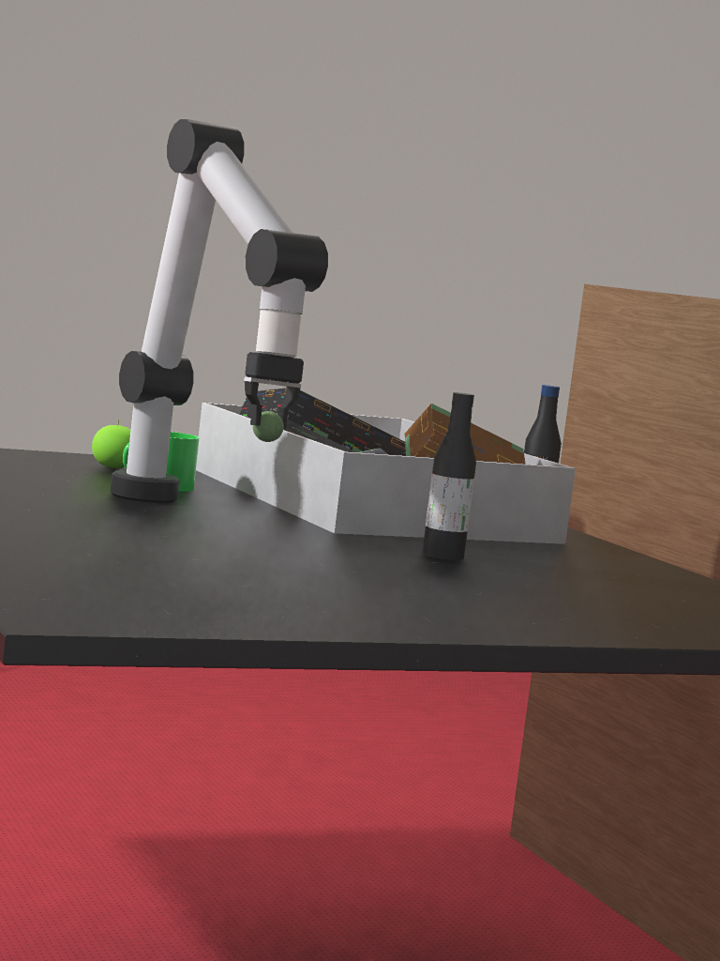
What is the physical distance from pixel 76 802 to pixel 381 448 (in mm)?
1100

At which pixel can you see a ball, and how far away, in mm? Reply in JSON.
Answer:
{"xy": [269, 427], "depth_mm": 2391}

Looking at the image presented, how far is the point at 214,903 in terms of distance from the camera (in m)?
3.068

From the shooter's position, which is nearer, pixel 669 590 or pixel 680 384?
pixel 669 590

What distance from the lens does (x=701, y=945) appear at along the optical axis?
3028 millimetres

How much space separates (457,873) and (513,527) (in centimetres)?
97.8

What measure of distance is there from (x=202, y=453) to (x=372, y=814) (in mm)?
1019

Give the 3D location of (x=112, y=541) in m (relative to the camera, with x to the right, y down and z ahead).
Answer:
(-0.321, 0.079, 2.254)

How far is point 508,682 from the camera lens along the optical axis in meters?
5.045

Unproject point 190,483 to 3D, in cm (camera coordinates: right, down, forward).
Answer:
(-27.3, 0.5, 280.7)

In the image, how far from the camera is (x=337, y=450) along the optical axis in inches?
100.63

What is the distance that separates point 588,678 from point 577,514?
0.326 metres

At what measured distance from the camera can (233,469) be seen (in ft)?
9.578

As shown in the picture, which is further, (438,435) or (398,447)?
(398,447)

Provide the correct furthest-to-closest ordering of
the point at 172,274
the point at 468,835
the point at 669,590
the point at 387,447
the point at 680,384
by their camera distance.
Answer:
the point at 468,835 > the point at 680,384 > the point at 387,447 > the point at 172,274 > the point at 669,590

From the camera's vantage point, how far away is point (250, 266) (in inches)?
94.38

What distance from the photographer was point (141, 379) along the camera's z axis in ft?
8.564

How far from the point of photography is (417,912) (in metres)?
3.142
